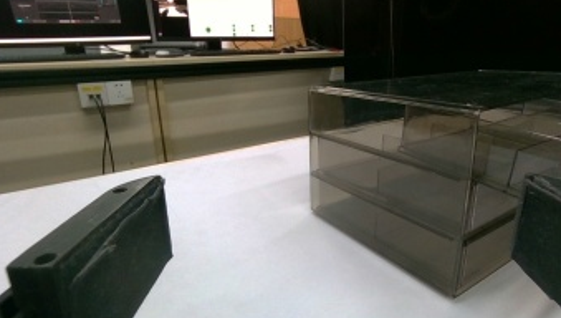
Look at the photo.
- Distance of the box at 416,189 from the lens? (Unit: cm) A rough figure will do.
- 21 centimetres
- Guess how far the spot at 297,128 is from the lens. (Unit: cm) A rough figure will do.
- 136 centimetres
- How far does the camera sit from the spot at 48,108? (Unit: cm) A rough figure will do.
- 95 centimetres
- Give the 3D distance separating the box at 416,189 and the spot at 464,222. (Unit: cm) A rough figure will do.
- 3 centimetres
